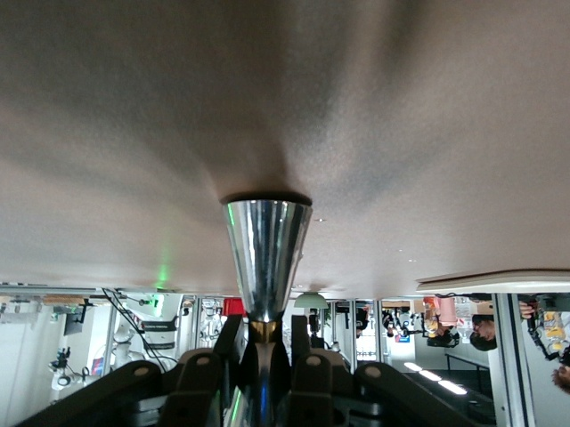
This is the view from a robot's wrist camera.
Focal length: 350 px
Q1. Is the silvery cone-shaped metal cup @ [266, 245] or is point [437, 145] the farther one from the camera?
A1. The silvery cone-shaped metal cup @ [266, 245]

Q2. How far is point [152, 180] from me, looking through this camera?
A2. ~5.0 inches

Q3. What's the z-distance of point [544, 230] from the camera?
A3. ~7.9 inches

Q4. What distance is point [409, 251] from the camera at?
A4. ~10.9 inches

